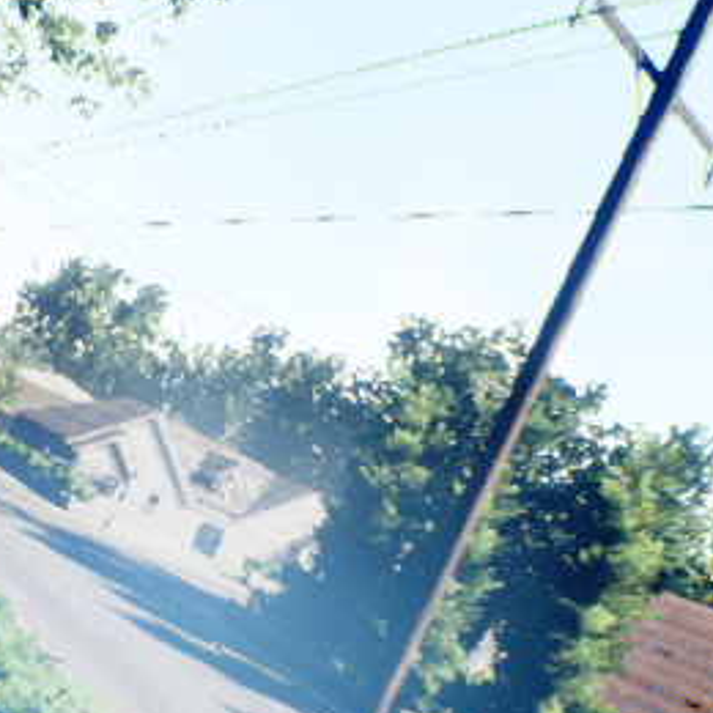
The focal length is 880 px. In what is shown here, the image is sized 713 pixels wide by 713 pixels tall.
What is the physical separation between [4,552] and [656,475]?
18469 mm

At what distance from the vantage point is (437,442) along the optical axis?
31173 millimetres

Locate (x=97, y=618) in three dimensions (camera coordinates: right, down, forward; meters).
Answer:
(-6.69, 6.82, 21.30)

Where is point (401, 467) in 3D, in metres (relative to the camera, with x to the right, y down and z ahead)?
(1.39, 3.97, 30.70)

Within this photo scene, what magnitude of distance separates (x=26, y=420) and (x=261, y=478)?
19.0m

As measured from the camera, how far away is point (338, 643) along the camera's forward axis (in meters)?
28.6

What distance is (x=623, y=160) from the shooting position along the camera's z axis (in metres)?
8.16

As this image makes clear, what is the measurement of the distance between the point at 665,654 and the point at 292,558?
40.8 meters

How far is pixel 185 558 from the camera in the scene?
5072 centimetres

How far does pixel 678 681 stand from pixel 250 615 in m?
13.5

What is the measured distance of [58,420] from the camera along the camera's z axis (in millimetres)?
57291

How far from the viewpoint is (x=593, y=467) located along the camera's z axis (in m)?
31.2

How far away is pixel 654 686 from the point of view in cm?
2604

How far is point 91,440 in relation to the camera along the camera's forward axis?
2100 inches

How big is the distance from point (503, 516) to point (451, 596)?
2.90 m

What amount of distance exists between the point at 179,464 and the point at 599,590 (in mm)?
39023

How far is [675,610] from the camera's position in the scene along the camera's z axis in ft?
98.8

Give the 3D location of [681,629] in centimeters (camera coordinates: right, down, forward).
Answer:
(990, 874, 2897)
